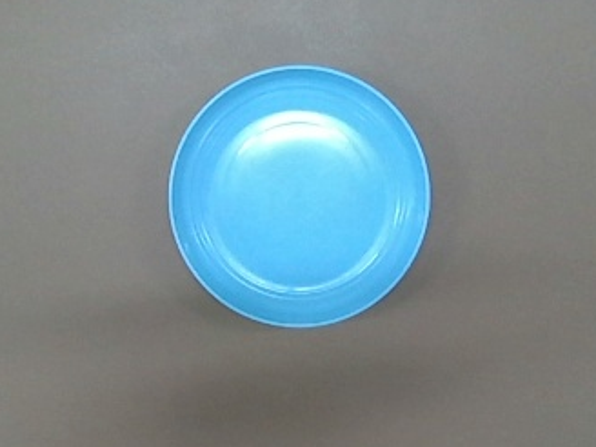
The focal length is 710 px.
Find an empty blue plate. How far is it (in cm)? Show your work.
Pixel: (302, 198)
Edges: (168, 197), (431, 197)
Apparent span = 431 − 168 = 263 px
Physical span ≈ 20.0 cm
Distance = focal length × physical span / apparent span = 710 × 20.0 / 263 = 54.0 cm
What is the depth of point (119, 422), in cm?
59.9
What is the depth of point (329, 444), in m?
0.60
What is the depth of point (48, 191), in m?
0.56
